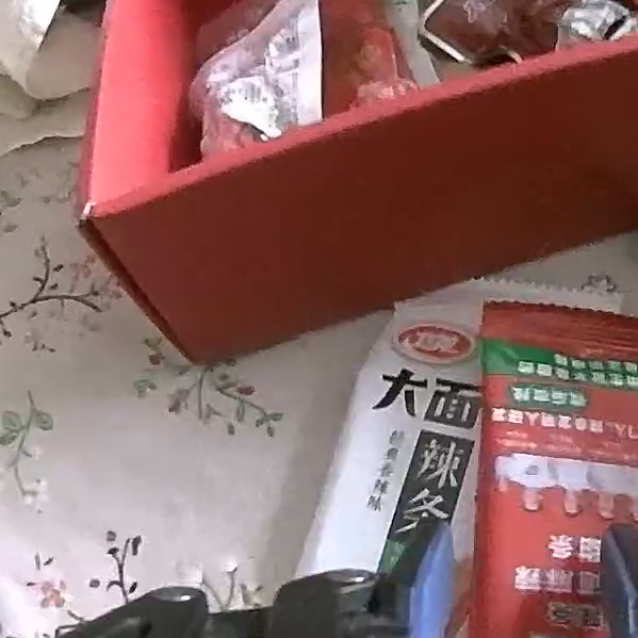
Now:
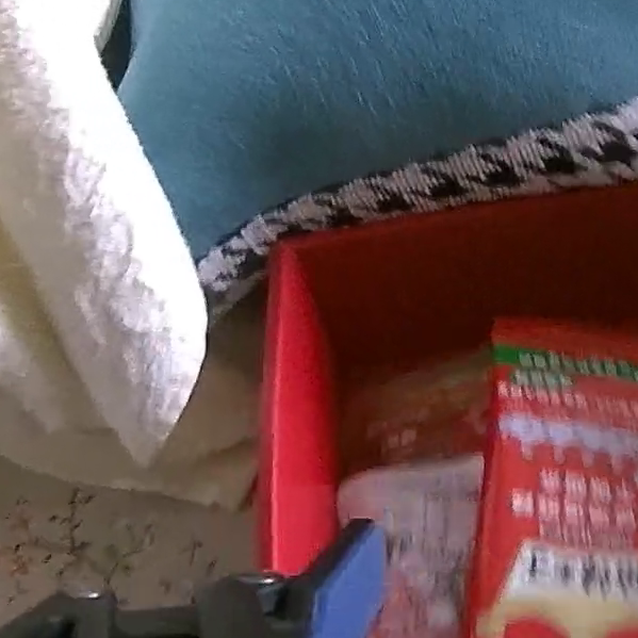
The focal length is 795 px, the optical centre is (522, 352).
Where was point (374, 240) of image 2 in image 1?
out of view
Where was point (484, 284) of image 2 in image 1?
out of view
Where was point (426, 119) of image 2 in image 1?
out of view
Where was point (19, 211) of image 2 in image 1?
out of view
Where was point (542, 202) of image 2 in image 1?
out of view
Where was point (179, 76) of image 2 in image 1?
out of view
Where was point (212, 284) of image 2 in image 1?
out of view
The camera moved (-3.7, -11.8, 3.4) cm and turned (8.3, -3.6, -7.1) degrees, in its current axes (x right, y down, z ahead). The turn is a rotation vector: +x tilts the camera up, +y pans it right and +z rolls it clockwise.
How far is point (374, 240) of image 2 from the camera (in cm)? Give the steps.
In image 1: out of view, so can't triangulate
Depth ≈ 24.9 cm
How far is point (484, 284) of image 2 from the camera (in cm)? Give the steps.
In image 1: out of view, so can't triangulate
Depth ≈ 26.7 cm
